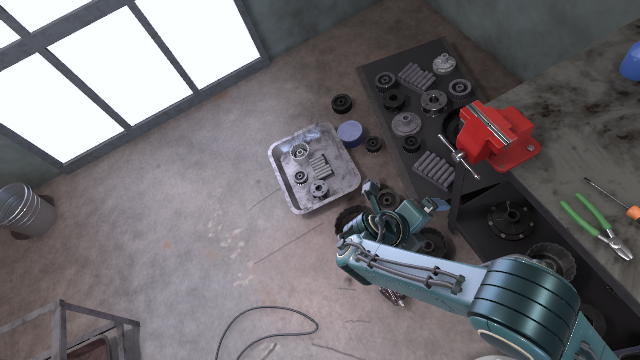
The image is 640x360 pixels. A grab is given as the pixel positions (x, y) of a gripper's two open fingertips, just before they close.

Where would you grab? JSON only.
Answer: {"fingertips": [[582, 234], [612, 218]]}

